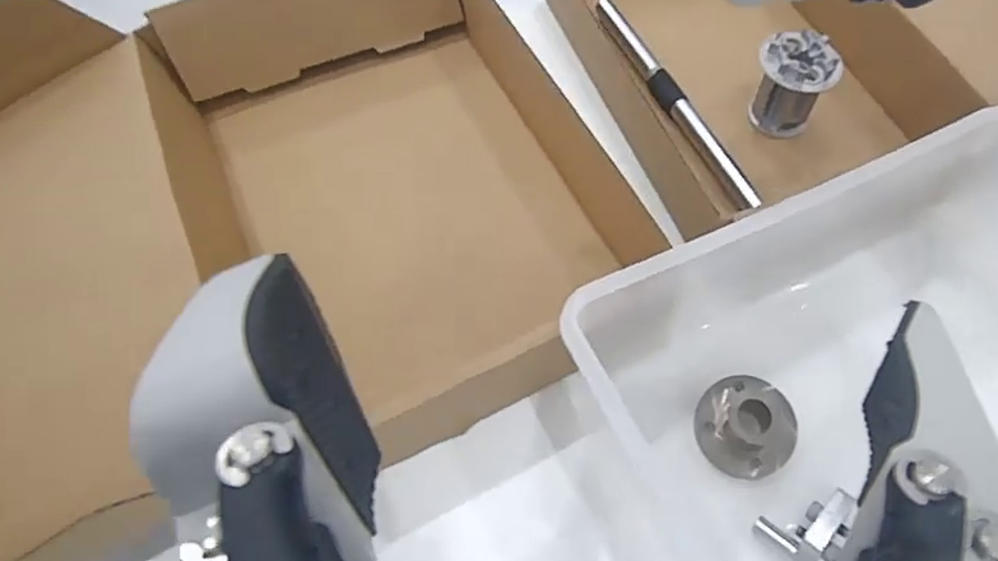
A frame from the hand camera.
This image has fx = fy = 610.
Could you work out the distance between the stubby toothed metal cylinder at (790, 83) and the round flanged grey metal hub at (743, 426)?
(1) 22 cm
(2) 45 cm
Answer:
1
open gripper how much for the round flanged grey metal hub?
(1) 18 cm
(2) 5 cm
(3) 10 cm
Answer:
2
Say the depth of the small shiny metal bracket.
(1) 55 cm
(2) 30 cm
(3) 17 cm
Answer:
2
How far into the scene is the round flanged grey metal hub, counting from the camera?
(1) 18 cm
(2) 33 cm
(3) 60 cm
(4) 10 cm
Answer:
2
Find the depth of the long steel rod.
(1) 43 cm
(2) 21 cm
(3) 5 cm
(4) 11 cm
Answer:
1
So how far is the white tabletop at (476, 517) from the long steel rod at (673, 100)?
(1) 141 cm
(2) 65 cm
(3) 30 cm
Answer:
3
